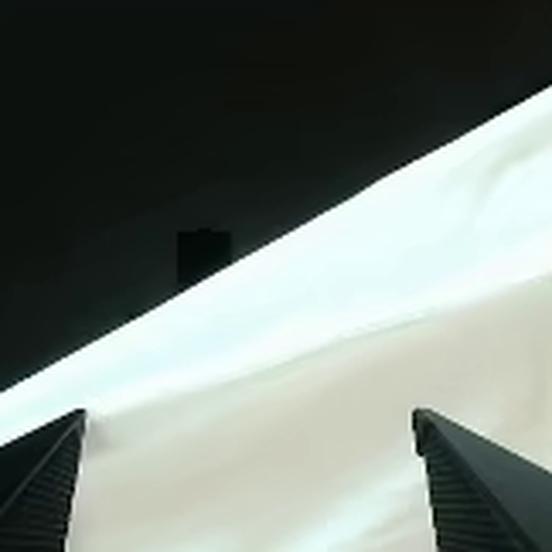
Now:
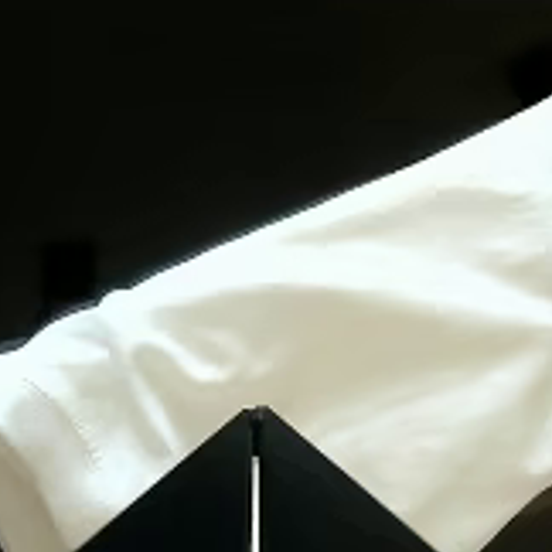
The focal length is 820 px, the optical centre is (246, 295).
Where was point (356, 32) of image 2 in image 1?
[37, 119]
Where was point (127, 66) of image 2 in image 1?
out of view
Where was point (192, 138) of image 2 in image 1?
out of view
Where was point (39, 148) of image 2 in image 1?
out of view
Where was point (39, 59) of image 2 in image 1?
out of view
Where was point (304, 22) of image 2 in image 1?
out of view
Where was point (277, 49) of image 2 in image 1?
out of view
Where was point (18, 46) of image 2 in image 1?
out of view
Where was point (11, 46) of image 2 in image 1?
out of view
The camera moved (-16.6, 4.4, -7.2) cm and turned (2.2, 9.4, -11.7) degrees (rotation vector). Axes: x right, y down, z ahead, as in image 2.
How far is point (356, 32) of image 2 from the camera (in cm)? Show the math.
Match in image 1: (37, 119)
Lens distortion: small
Corrected for the turn = (37, 119) rotated by (-2.2, -9.4, 11.7) degrees = (-71, 89)
Shift in x = -71 - 356 = -427 px
Pixels from centre = -71 - 246 = -317 px
Depth = (focal length * move right - pixels from centre * move ahead) / shift = (820 * (-16.6) - (-317) * (-7.2)) / (-427) = (-13612 - 2282.4) / (-427) = -15894.4 / (-427) = 37.2 cm
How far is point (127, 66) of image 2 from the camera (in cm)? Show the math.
Match in image 1: out of view, so can't triangulate
Estimated depth ~ 35.5 cm
